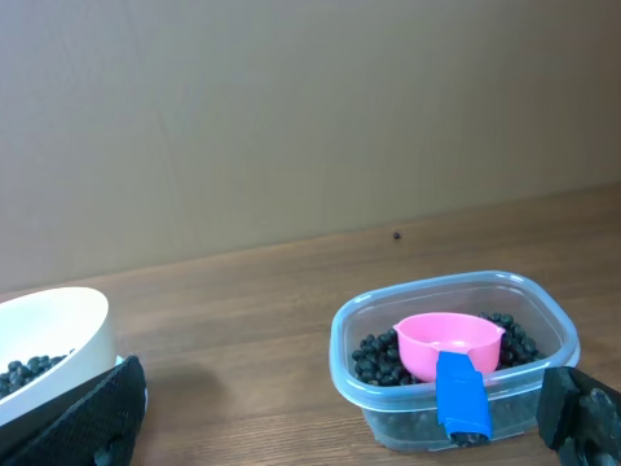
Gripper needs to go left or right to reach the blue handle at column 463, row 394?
Easy: right.

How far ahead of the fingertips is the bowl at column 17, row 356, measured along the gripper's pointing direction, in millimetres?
That'd be 222 millimetres.

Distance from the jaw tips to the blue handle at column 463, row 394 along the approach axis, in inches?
3 inches from the fingertips.

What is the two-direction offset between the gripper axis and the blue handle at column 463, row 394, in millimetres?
It's 57 millimetres to the right and 89 millimetres down.

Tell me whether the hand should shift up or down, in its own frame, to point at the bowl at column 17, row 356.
In the gripper frame, the vertical direction toward the bowl at column 17, row 356 is down.

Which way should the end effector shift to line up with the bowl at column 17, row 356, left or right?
It's left for the bowl at column 17, row 356.

